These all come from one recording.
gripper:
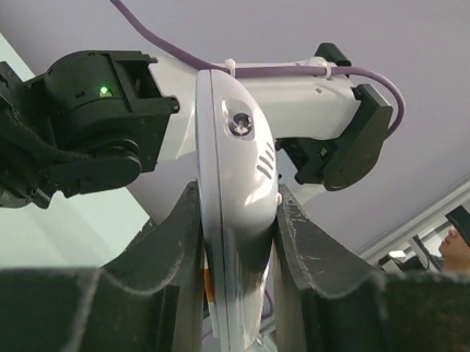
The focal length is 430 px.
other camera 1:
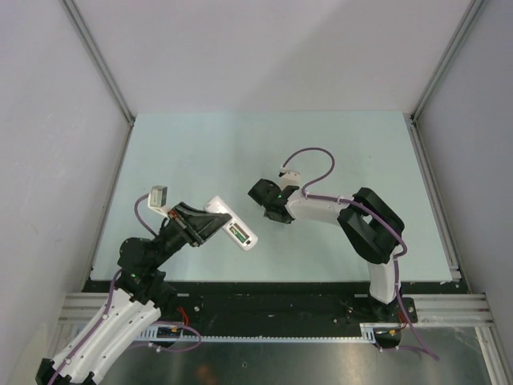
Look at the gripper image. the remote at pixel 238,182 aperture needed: 20 millimetres
